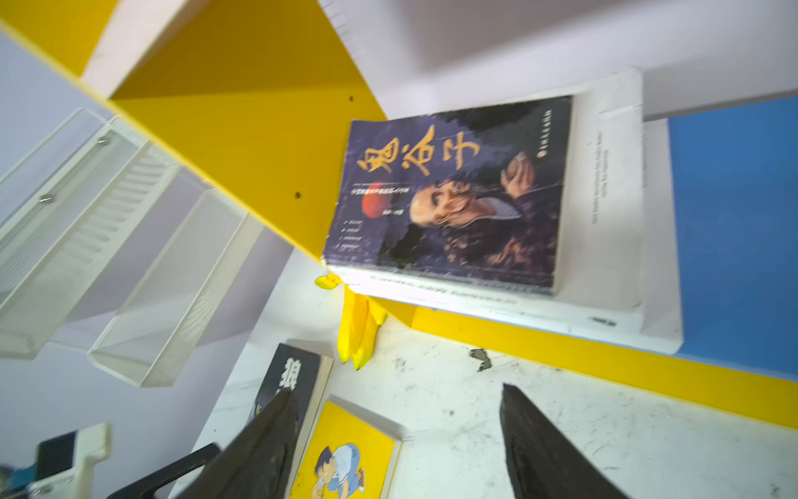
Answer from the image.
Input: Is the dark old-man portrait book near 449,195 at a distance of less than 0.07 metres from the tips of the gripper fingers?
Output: No.
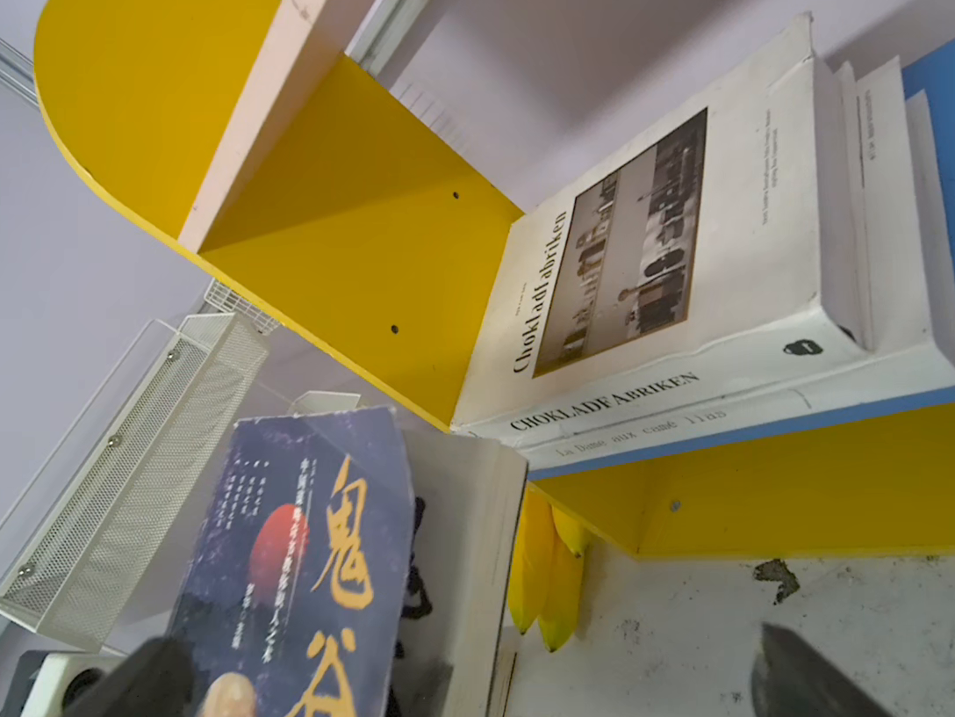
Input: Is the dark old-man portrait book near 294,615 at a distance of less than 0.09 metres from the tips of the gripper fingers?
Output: No.
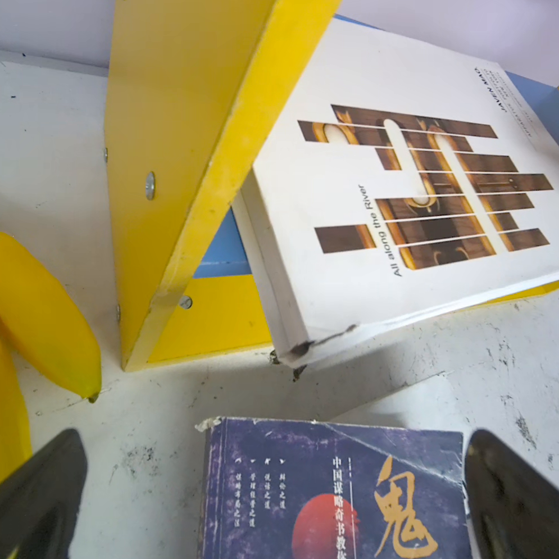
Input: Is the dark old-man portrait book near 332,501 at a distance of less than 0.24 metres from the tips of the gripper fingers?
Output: Yes.
